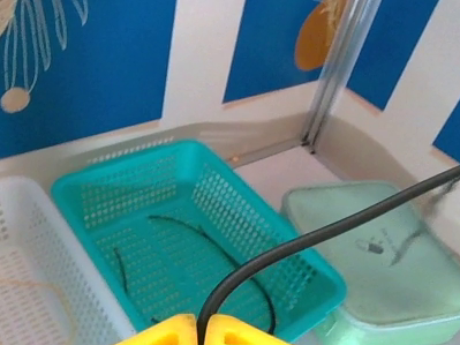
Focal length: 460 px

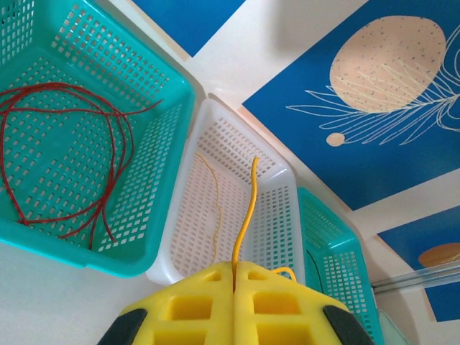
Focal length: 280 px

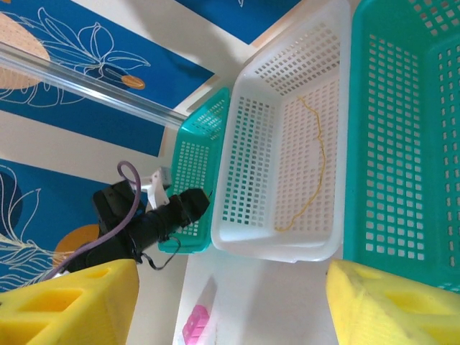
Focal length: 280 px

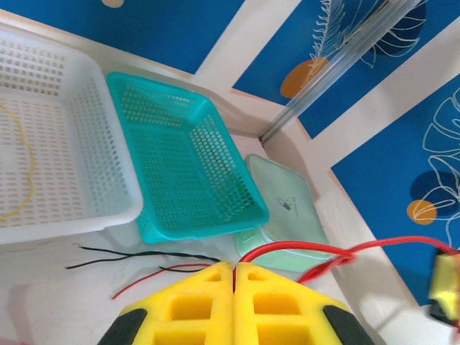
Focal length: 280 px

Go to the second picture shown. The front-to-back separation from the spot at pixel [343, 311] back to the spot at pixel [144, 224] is 25.2 cm.
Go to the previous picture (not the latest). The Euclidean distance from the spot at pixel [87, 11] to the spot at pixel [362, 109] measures 49.3 cm.
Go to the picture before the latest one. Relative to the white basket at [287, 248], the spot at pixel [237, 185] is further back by 18.8 cm.
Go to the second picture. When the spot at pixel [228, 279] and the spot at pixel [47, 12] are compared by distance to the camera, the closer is the spot at pixel [228, 279].
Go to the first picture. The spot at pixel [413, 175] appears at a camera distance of 88.5 cm.
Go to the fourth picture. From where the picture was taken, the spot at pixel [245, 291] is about 7.1 cm away.
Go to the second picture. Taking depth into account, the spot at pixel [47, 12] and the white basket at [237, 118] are 33.5 cm apart.
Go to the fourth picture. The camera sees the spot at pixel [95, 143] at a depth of 46.7 cm.
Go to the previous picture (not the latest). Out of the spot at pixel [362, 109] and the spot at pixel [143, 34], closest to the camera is the spot at pixel [362, 109].
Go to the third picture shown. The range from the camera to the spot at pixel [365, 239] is 26.7 cm.
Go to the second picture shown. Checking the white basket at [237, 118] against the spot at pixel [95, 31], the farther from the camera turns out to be the white basket at [237, 118].
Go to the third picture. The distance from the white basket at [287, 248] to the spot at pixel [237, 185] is 20.6 cm.
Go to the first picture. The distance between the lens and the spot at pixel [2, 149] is 58.1 cm.
